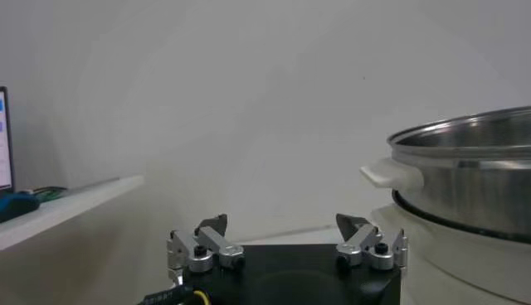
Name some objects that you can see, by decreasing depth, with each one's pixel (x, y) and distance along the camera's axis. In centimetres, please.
1. white shelf: [328, 234]; 59.6 cm
2. laptop: [12, 205]; 35.7 cm
3. dark blue computer mouse: [12, 205]; 35.7 cm
4. white shelf: [51, 214]; 34.9 cm
5. stainless steel pot: [474, 172]; 20.8 cm

